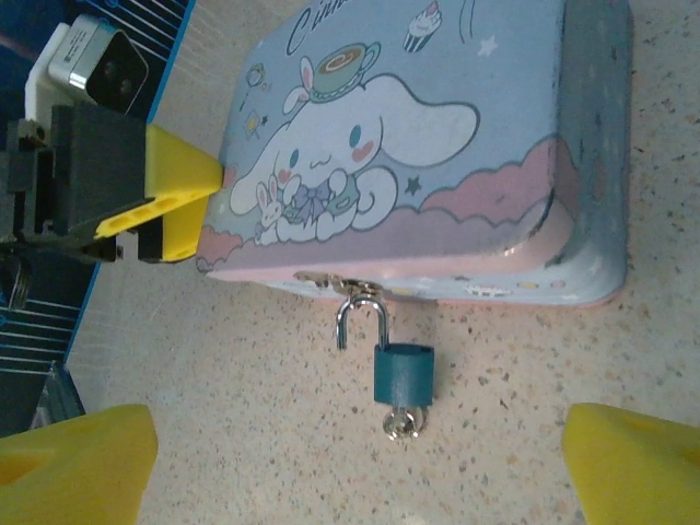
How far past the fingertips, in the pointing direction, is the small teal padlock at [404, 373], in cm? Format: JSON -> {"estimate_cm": 6.6}
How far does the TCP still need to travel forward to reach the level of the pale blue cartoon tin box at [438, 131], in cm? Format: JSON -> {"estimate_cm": 5.5}
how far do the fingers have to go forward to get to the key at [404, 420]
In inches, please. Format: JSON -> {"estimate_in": 2.6}
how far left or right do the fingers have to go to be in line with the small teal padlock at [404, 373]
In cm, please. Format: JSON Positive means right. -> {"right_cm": 1.9}
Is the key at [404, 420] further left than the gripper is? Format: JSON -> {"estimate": false}
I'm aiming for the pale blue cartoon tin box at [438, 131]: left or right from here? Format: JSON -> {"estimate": "right"}
